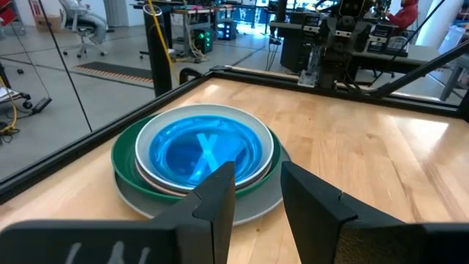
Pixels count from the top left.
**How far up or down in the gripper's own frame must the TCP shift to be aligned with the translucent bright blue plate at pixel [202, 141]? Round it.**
down: 8 cm

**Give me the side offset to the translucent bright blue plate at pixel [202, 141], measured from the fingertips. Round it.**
left: 6 cm

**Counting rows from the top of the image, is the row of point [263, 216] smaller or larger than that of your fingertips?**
larger

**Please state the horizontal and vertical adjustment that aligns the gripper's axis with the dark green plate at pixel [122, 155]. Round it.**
left: 17 cm; down: 9 cm

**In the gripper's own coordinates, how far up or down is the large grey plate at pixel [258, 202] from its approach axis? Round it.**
down: 12 cm

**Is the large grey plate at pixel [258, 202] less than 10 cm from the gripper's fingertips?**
no

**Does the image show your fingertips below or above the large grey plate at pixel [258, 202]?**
above

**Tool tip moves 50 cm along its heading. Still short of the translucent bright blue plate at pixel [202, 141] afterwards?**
no

